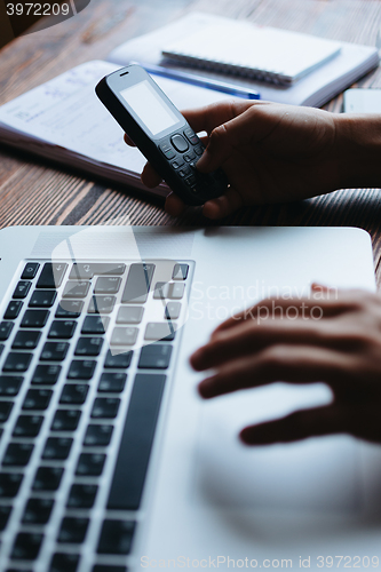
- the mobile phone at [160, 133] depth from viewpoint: 50.2 centimetres
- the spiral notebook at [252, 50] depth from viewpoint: 69.1 centimetres
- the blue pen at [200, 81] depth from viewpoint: 66.5 centimetres
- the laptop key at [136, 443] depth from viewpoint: 36.4 centimetres
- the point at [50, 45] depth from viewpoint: 79.7 centimetres
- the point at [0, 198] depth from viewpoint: 56.2 centimetres
